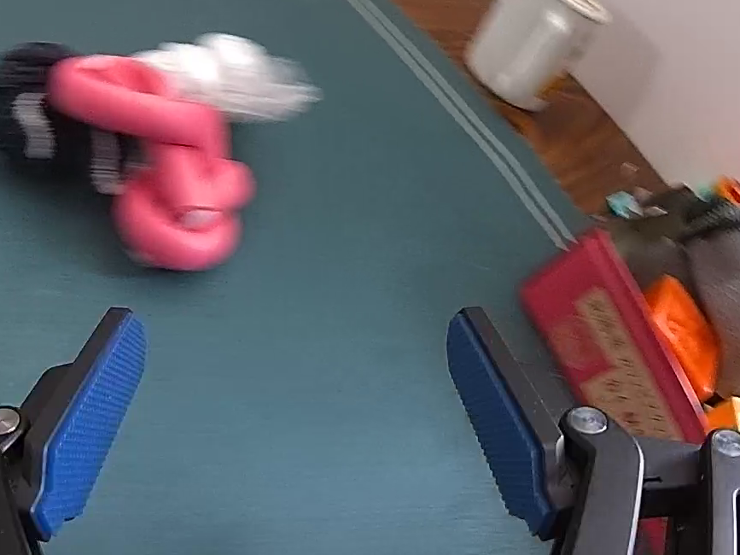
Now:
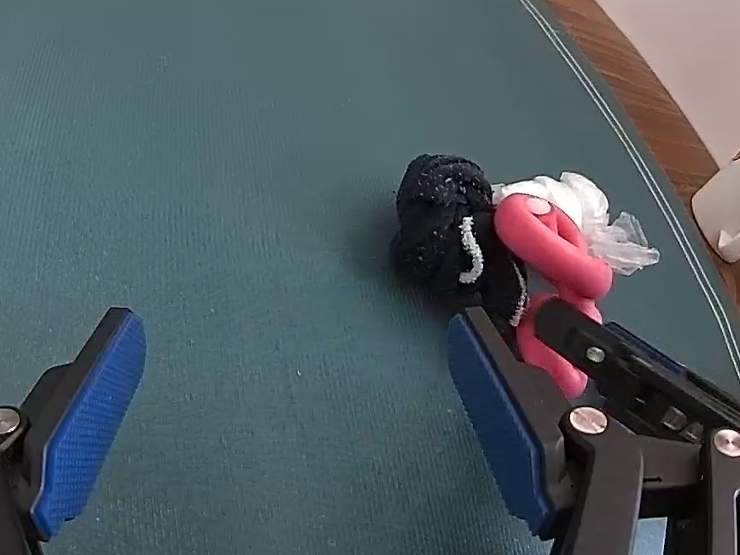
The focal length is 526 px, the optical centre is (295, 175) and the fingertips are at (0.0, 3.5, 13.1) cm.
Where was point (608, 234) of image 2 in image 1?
[249, 84]
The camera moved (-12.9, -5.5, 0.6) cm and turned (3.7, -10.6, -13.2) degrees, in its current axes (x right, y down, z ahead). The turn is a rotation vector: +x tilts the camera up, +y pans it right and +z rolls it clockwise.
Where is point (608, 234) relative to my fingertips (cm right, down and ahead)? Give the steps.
In image 1: (249, 84)
Lens distortion: too large to triangulate
Depth ≈ 23.5 cm
Right of the camera ≈ 16.1 cm
Down from the camera ≈ 3.0 cm
Offset = (right, down, depth) − fingertips = (16.1, 3.0, 23.5) − (0.0, 3.5, 13.1) = (16.1, -0.5, 10.4) cm
If I closed now, would that point be between the fingertips? no
